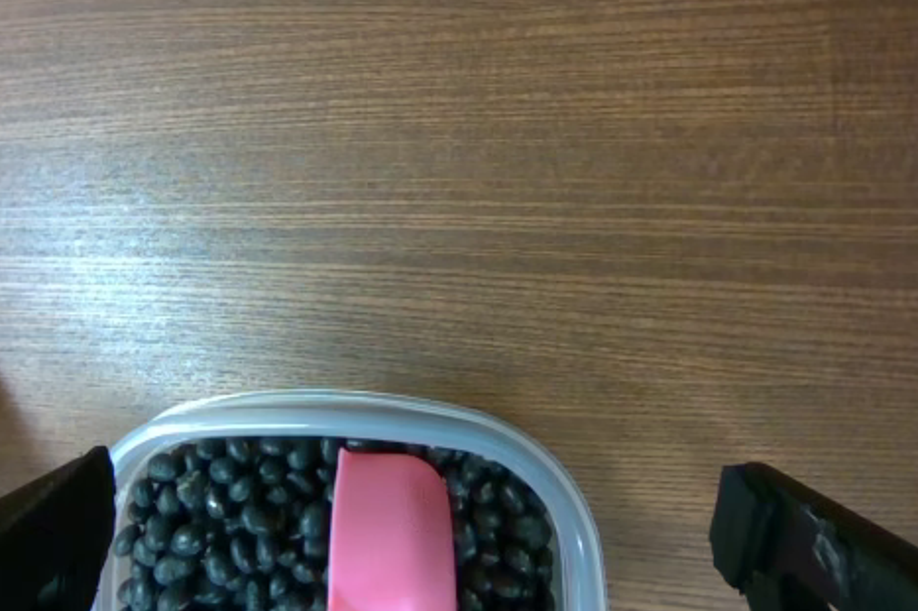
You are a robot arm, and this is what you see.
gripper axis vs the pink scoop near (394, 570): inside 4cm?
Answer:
no
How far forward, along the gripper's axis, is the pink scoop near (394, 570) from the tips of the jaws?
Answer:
Approximately 5.2cm.
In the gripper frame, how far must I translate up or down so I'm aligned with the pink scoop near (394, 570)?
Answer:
Down by 8.1cm.
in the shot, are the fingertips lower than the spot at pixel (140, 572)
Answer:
No.
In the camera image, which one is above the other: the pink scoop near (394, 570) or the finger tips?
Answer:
The finger tips.
